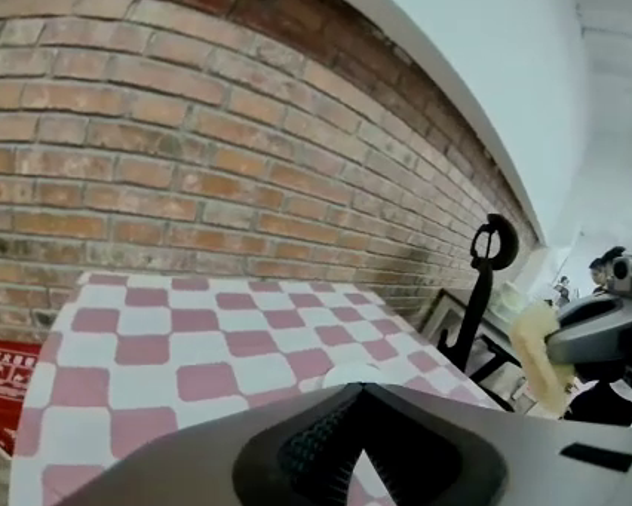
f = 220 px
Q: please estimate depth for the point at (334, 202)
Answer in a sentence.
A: The camera is 60.8 cm from the point at (334, 202).
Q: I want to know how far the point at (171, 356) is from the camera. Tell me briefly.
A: 31.1 cm or so.
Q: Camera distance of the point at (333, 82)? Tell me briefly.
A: About 46.3 cm from the camera.
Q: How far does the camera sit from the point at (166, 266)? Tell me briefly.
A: Approximately 48.9 cm.
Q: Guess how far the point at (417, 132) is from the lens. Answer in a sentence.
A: I'd say 61.2 cm.
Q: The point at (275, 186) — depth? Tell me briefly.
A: Around 52.8 cm.
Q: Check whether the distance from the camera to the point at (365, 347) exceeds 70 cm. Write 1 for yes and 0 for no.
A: 0
